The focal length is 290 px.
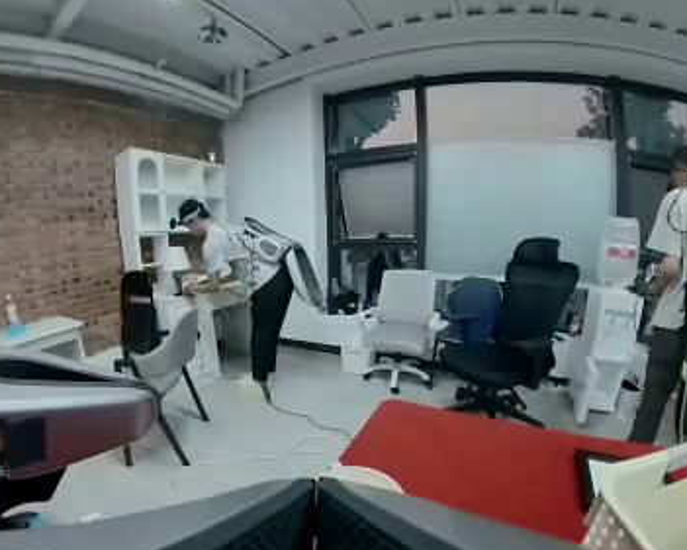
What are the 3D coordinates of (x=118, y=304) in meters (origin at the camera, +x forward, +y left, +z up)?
(2.077, 1.862, -0.175)

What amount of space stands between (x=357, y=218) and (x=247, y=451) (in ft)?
7.707

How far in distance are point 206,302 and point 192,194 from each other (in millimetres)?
1042

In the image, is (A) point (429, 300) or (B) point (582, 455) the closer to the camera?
(B) point (582, 455)

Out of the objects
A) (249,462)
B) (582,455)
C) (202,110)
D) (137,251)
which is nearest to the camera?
(582,455)

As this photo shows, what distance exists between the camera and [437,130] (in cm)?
258.2

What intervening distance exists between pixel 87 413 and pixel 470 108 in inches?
120.90

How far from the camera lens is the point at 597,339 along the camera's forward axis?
1.593 metres

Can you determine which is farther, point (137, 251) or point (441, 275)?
point (441, 275)

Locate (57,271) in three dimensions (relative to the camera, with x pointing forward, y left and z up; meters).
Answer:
(1.646, 2.066, 0.129)

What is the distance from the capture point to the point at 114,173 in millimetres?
2051

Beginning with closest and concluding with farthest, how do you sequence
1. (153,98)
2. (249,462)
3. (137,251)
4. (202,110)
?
1. (249,462)
2. (137,251)
3. (153,98)
4. (202,110)

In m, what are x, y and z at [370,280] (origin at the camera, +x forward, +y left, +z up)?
(3.006, -0.277, -0.056)

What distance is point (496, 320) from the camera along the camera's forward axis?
5.974ft

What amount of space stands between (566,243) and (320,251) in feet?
7.192

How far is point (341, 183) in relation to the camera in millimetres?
3036

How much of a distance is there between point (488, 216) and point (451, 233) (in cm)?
35.1

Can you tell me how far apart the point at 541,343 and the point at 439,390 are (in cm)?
94.9

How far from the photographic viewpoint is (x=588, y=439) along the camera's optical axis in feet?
1.147

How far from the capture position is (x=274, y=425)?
1.613 metres

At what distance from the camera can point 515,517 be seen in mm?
235

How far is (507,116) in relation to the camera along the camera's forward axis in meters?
2.323

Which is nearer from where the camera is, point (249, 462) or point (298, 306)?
point (249, 462)
